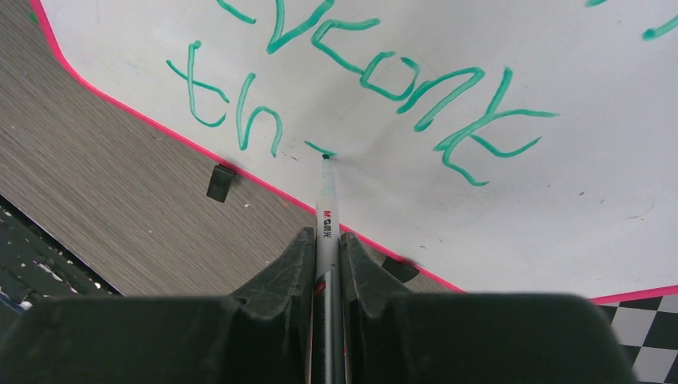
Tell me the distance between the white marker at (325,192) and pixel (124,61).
13.0 centimetres
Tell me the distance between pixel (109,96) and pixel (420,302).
24.4 centimetres
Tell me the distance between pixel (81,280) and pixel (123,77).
17.6 centimetres
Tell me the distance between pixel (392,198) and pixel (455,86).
8.1 centimetres
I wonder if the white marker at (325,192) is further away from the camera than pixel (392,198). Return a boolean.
false
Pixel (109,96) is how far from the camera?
21.3 centimetres
